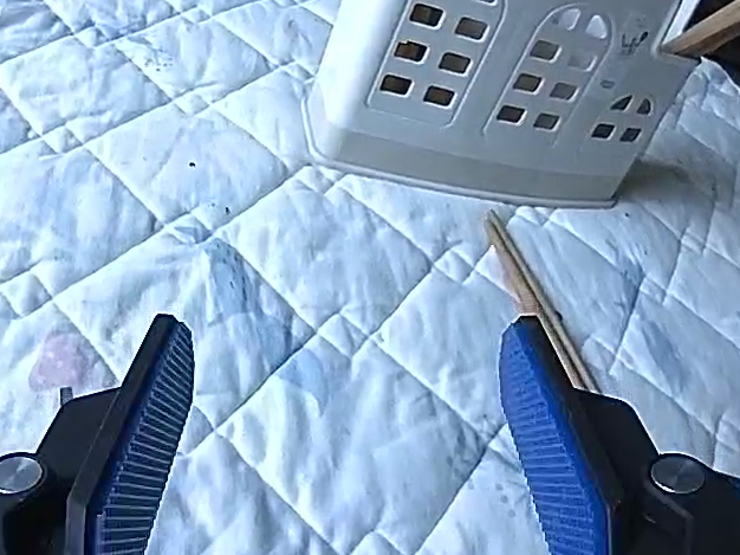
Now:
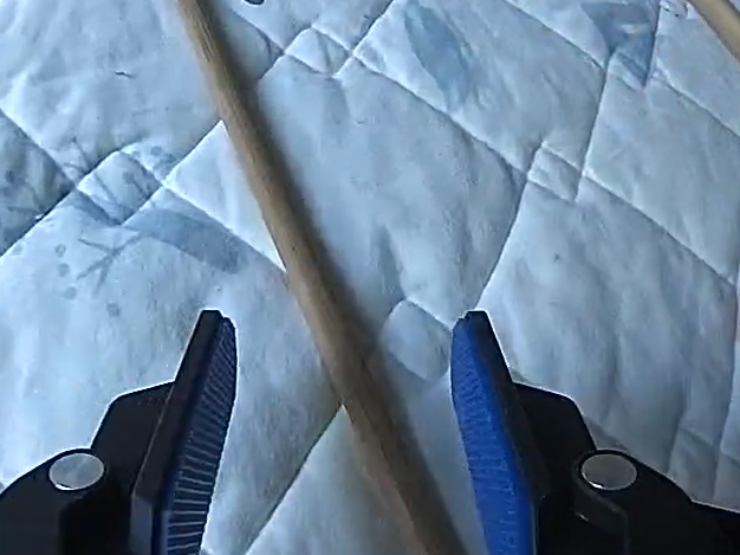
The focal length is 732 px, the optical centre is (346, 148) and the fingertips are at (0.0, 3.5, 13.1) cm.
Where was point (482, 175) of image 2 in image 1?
[695, 439]
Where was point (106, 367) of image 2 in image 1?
out of view
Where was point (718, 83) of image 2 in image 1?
out of view
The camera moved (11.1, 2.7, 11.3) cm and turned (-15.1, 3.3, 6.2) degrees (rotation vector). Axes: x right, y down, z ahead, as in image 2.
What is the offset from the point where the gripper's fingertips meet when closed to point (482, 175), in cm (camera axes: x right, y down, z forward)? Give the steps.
Same point in image 1: (695, 439)
Lens distortion: too large to triangulate
Depth by eye ≈ 20.1 cm
Right of the camera = (x - centre x) * depth / focal length = (482 - 346) * 20.1 / 732 = 3.7 cm
Down from the camera = (y - centre y) * depth / focal length = (175 - 148) * 20.1 / 732 = 0.7 cm
Offset = (right, down, depth) - fingertips = (3.7, 0.7, 20.1) - (0.0, 3.5, 13.1) = (3.7, -2.8, 7.0) cm
Between the fingers? no
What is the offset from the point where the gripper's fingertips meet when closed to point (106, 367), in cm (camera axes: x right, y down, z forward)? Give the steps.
Same point in image 1: out of view, so can't triangulate
Depth by eye ≈ 13.5 cm
Right of the camera ≈ -4.8 cm
Down from the camera ≈ 4.3 cm
Offset = (right, down, depth) - fingertips = (-4.8, 4.3, 13.5) - (0.0, 3.5, 13.1) = (-4.8, 0.8, 0.4) cm
Between the fingers? maybe
